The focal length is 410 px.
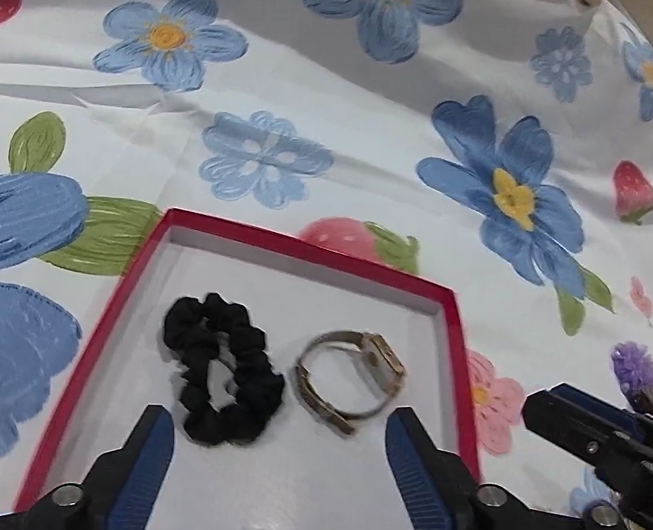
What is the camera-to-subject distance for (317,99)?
0.394 metres

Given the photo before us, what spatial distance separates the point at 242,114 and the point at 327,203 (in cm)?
11.3

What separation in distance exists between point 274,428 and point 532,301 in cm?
27.8

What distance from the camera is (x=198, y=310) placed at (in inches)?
8.68

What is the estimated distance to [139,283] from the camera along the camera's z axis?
0.228m

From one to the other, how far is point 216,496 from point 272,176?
25.5cm

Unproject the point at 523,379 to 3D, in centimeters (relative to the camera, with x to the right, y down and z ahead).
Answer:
(15.9, 8.6, 29.5)

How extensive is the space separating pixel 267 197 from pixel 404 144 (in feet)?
0.588

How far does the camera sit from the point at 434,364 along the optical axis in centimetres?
27.4

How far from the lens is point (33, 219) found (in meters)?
0.217

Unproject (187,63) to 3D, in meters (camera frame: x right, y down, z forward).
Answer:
(-0.123, -0.192, 0.341)

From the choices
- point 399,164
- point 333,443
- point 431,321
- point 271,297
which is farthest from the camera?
point 399,164

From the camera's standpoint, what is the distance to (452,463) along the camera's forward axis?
0.283ft

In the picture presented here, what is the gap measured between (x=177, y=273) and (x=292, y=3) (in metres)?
0.298

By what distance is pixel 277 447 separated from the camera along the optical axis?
19.8 centimetres

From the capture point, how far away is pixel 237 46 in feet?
1.190

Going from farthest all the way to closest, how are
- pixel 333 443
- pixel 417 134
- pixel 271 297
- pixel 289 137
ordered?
pixel 417 134, pixel 289 137, pixel 271 297, pixel 333 443

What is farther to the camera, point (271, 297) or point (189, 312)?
point (271, 297)

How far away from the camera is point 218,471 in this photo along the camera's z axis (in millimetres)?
177

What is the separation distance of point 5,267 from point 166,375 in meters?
0.119

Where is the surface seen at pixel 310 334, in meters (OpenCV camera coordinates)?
(-0.010, 0.043, 0.255)

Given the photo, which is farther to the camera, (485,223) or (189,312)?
(485,223)

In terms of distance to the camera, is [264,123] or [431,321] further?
[264,123]
